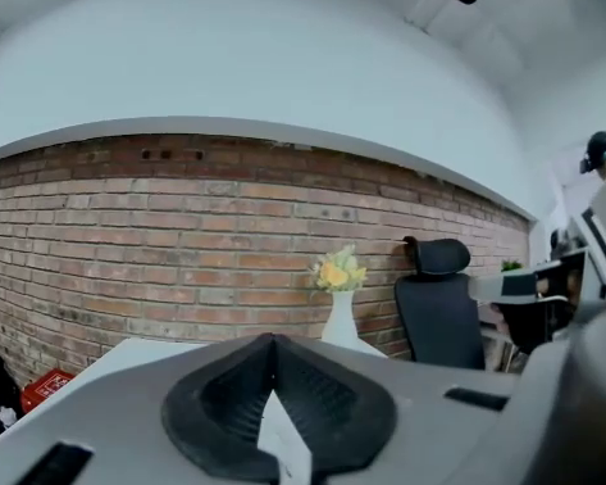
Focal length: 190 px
how far away is the brick wall at <181, 220> from pixel <154, 320>
A) 34 cm
B) 21 cm
A) 34 cm
how far away is pixel <360, 231> from pixel <287, 137>
A) 22 cm
B) 6 cm
C) 43 cm
D) 12 cm
C) 43 cm
how far away is pixel <332, 113> from pixel <361, 108>
A) 14 cm
B) 9 cm
C) 6 cm
A) 14 cm
how far away is pixel <212, 281> from pixel <164, 318>
A) 20 cm
B) 12 cm
A) 20 cm
Which object lies further away from the lens, pixel <361, 108> or the brick wall at <181, 220>?
A) pixel <361, 108>
B) the brick wall at <181, 220>
A) pixel <361, 108>
how far away is pixel <360, 231> from the camera in this shot
A) 40 cm
B) 74 cm
B) 74 cm
Depth-wise, how much farther is pixel <332, 113> than pixel <164, 318>?
A) 5 cm
B) 8 cm
B) 8 cm
